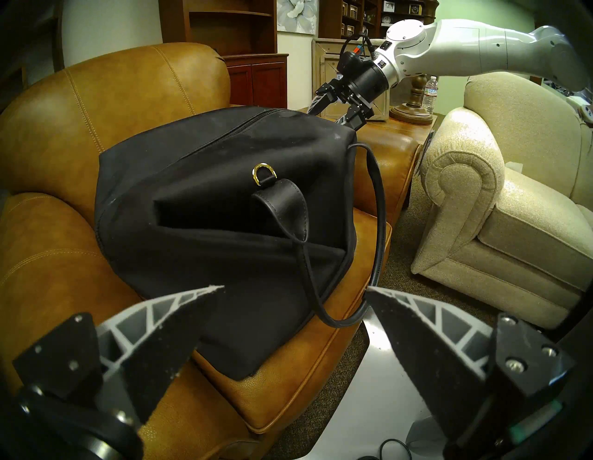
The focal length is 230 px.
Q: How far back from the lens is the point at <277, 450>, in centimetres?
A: 51.2 centimetres.
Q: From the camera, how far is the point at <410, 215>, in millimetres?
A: 1355 millimetres.
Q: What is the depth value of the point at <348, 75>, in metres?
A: 0.400 metres.
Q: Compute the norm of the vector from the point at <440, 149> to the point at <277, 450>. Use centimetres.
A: 100.3 centimetres.
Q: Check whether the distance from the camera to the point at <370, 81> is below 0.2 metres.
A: No.
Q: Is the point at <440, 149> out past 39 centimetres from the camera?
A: Yes.
